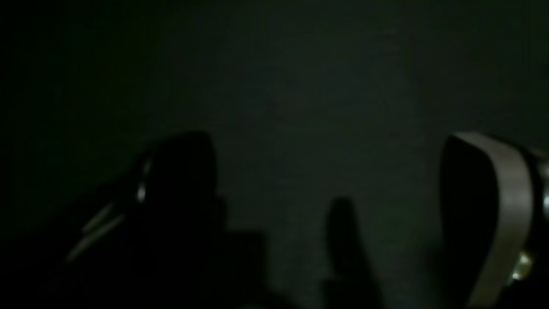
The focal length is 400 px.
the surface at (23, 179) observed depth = 284 mm
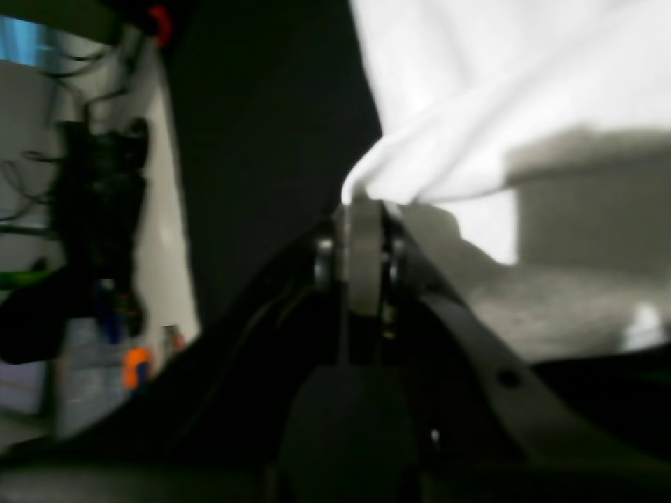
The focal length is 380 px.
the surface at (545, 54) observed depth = 135 mm
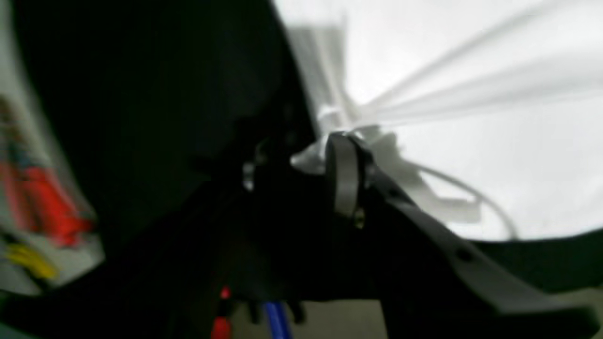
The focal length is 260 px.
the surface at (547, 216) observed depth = 122 mm
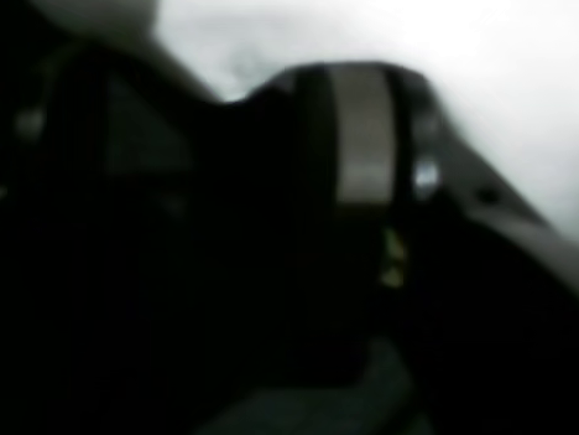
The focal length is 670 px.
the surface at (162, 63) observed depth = 112 mm
